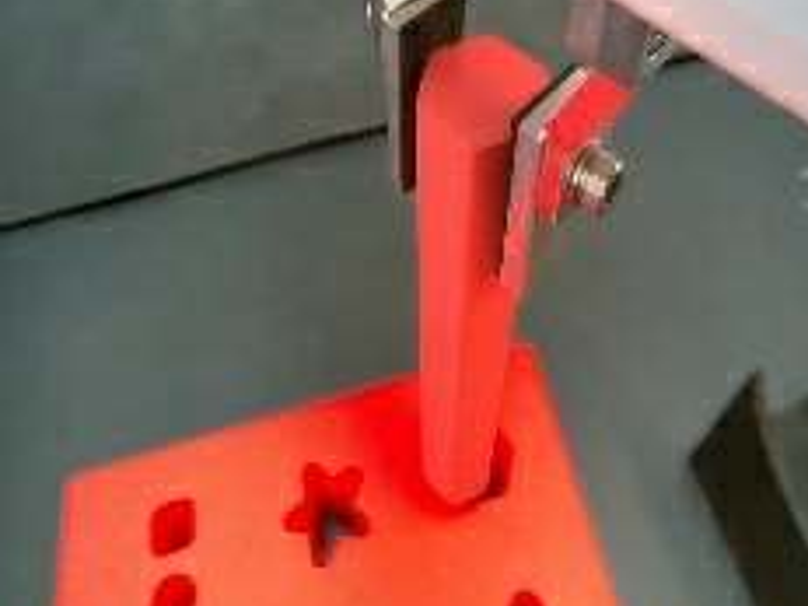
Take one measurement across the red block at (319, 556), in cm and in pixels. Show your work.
True size: about 23.5 cm
Edges: (61, 556), (599, 556)
Size in pixels = 599 - 61 = 538 px
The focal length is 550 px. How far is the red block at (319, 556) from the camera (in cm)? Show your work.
Depth = focal length * true size / size in pixels = 550 * 23.5 / 538 = 24.0 cm
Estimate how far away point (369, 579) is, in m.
0.23
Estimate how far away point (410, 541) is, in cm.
24.3
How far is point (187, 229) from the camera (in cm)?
37.9
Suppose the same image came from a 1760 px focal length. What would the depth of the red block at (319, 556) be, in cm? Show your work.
Depth = focal length * true size / size in pixels = 1760 * 23.5 / 538 = 76.9 cm
